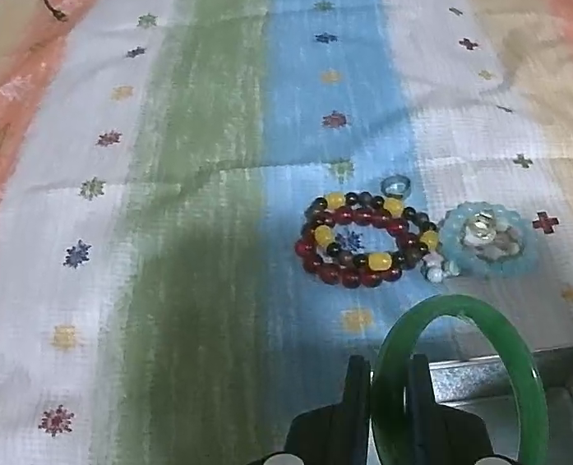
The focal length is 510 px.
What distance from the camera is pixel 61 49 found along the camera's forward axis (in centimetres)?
48.6

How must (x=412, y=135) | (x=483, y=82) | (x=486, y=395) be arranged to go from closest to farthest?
(x=486, y=395), (x=412, y=135), (x=483, y=82)

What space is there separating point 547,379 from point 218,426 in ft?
0.60

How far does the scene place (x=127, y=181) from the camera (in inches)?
14.58

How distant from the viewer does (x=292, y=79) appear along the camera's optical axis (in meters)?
0.43

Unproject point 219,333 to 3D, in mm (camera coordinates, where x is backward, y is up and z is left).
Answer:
(-295, -59, 41)

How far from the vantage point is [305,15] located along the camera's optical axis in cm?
48.7

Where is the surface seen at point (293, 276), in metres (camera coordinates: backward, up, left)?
(-0.317, -0.027, -0.004)

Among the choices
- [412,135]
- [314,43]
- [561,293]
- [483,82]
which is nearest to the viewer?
[561,293]

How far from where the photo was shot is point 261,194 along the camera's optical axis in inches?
14.00

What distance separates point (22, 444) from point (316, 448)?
0.26 m

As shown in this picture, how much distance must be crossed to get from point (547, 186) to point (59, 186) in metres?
0.38

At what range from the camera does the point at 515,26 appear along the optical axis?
46.9cm

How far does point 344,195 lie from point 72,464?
24.9cm

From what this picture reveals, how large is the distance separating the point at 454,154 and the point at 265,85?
0.17 meters

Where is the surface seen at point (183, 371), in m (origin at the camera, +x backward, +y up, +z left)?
(-0.281, -0.079, 0.061)

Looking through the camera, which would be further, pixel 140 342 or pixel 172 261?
pixel 172 261

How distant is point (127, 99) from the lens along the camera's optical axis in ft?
1.40

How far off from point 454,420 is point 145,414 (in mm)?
219

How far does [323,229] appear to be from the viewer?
335mm

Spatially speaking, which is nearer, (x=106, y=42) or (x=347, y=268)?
(x=347, y=268)

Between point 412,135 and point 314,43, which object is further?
point 314,43

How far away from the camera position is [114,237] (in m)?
0.34
